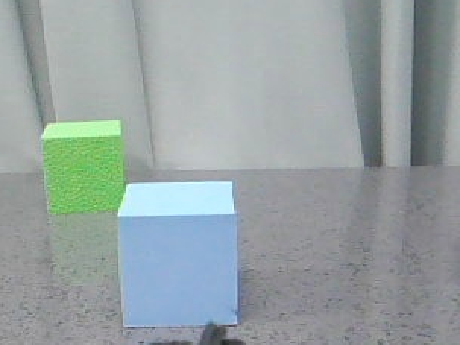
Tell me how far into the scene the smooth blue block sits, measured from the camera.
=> roughly 0.373 metres
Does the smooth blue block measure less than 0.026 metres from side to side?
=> no
